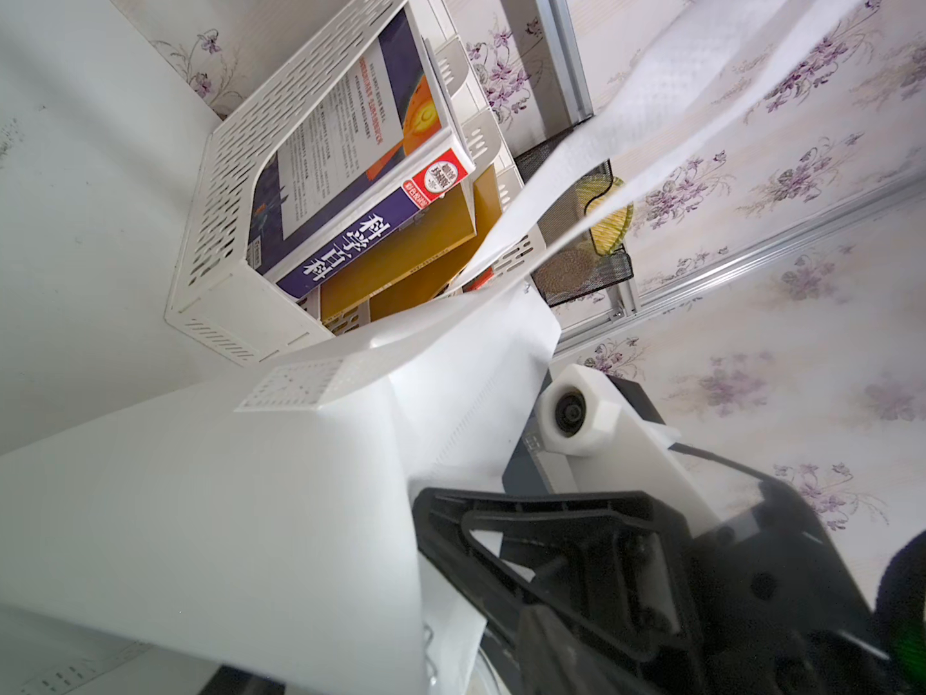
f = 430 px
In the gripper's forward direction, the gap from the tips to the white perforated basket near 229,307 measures 27 cm.
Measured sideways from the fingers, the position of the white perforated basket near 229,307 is 14 cm left.
